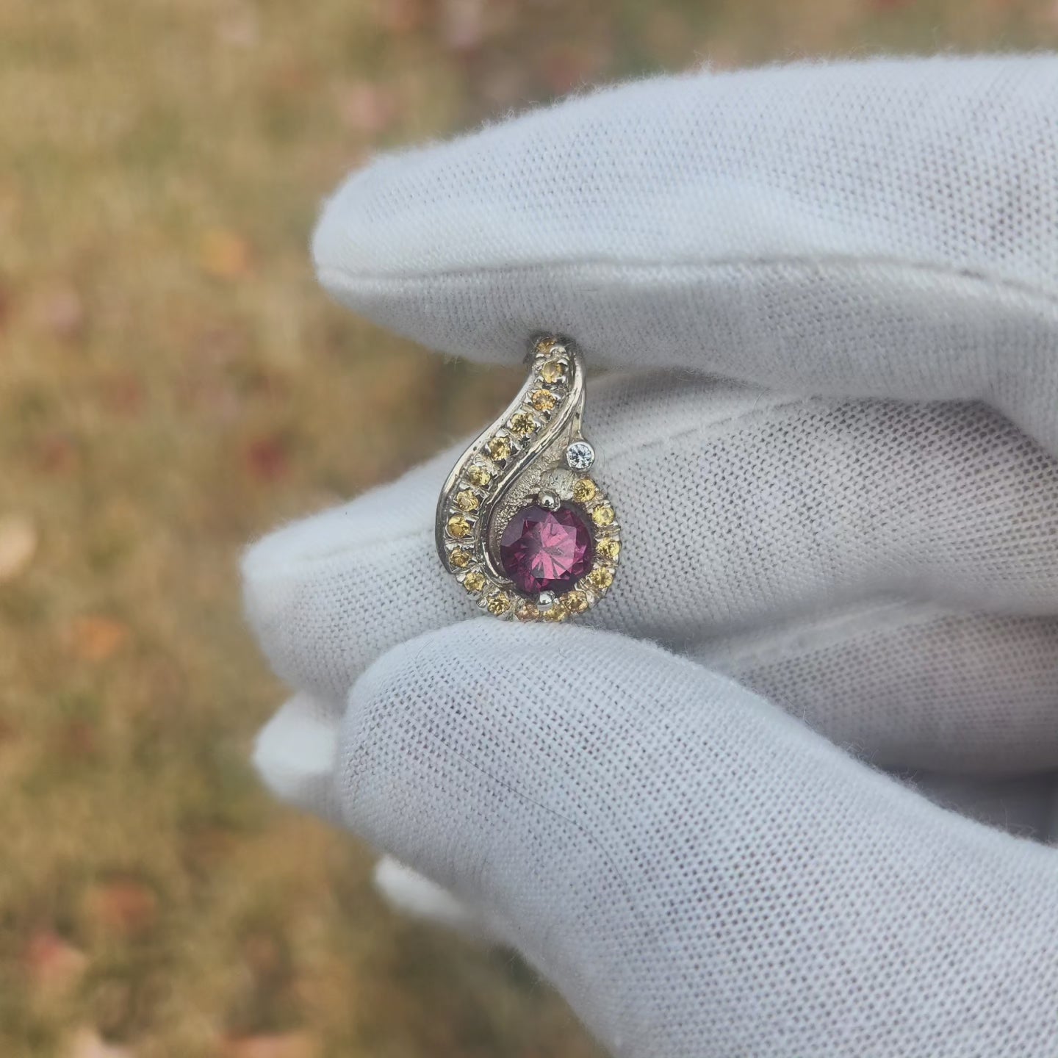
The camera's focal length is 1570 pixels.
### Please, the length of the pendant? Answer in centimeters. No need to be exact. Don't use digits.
two centimetres

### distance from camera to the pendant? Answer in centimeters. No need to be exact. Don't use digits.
eleven centimetres

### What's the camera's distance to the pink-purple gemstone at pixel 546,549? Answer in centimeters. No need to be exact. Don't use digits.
eleven centimetres

